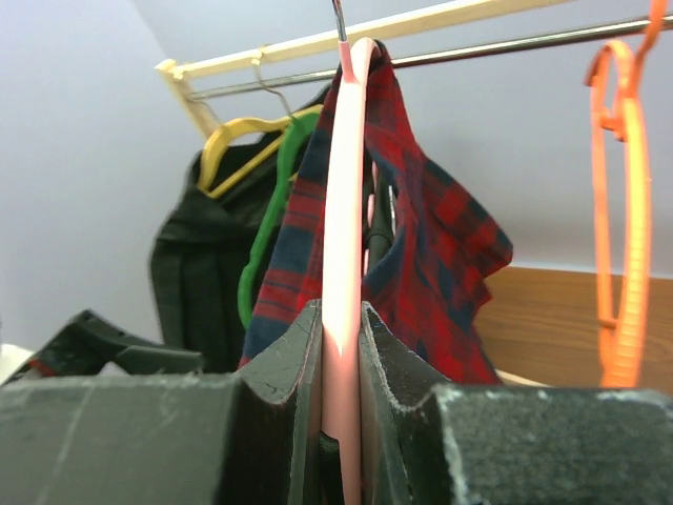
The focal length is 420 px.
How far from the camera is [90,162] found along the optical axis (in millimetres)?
767

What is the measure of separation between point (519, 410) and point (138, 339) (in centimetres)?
40.2

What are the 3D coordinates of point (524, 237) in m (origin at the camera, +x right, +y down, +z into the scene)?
(0.349, -0.042, 0.801)

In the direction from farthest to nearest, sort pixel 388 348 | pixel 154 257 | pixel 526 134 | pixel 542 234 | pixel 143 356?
pixel 542 234 > pixel 526 134 > pixel 154 257 > pixel 143 356 > pixel 388 348

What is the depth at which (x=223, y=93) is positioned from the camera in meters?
0.527

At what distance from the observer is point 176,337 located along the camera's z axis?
23.08 inches

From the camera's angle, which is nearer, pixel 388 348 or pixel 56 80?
pixel 388 348

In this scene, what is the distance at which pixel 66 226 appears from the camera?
29.25 inches

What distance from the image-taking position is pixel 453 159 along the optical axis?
0.748 metres

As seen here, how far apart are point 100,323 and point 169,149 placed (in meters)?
0.621

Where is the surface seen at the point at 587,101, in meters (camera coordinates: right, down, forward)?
(0.343, -0.223, 0.578)

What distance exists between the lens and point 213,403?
0.034 metres

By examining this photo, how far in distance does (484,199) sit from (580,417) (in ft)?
2.620

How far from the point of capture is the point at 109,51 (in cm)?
77.5

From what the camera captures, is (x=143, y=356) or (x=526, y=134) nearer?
(x=143, y=356)

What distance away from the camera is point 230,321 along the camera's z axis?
633mm

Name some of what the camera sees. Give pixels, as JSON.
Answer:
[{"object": "pink plastic hanger", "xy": [342, 210]}]

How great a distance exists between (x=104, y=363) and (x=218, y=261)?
0.786ft
